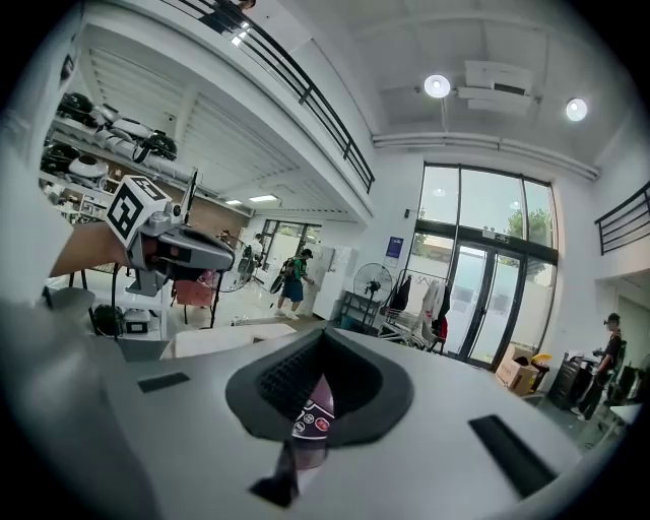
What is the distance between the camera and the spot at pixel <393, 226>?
3.32 m
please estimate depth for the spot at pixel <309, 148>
1.77 m
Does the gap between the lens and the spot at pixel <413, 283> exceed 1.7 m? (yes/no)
yes
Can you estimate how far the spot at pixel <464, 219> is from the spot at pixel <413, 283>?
1.86 m
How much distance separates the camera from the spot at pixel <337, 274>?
3.32 m
